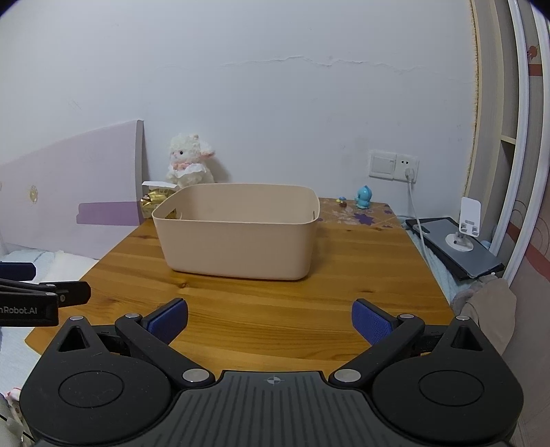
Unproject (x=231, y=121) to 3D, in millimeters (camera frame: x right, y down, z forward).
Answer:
(-136, -381, 746)

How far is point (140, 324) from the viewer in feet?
0.28

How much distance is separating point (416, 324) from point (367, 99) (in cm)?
78.0

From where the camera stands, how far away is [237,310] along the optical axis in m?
0.38

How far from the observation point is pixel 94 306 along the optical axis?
0.36 m

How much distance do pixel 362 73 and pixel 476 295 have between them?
2.281 feet

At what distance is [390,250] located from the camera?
541mm

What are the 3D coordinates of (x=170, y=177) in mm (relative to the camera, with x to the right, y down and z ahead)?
(-320, -195, 728)

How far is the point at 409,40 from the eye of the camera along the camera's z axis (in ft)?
1.76

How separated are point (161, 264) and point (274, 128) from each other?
52.6 centimetres

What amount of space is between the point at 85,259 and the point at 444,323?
125.5 centimetres

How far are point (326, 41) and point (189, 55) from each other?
17.15 inches

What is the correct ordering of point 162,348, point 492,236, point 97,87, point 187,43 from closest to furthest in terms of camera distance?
point 162,348 → point 187,43 → point 97,87 → point 492,236

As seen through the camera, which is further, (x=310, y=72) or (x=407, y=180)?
(x=407, y=180)

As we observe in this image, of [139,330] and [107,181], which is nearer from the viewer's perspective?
[139,330]

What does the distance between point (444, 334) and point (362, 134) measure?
77.6 cm

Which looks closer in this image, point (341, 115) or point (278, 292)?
point (278, 292)

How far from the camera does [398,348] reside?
0.07 meters

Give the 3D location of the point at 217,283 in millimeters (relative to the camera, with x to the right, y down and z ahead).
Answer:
(-101, 75, 440)

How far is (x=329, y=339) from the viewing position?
1.084 feet

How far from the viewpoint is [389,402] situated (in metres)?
0.04

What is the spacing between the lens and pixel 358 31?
55.5 cm

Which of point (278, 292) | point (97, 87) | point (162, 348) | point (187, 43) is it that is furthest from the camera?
point (97, 87)
